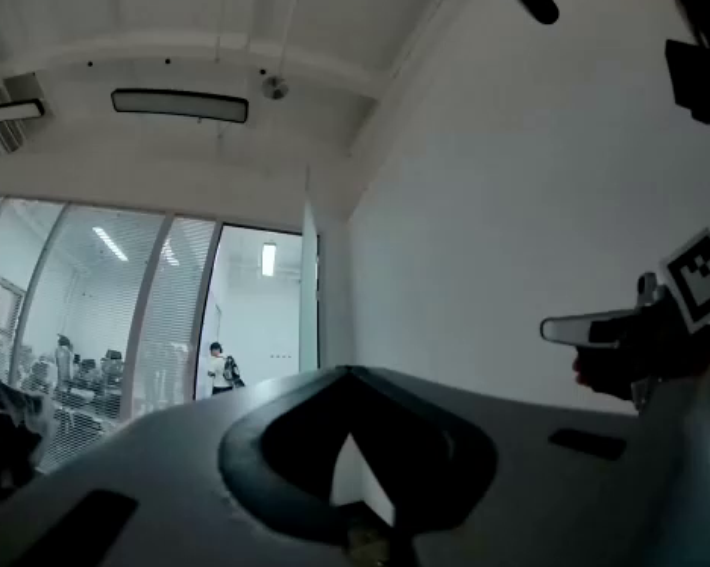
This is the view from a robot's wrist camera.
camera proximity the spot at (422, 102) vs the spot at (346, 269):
The spot at (422, 102).
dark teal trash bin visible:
False.
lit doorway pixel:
(257, 314)
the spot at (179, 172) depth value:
1.75 m.
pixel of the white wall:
(522, 216)
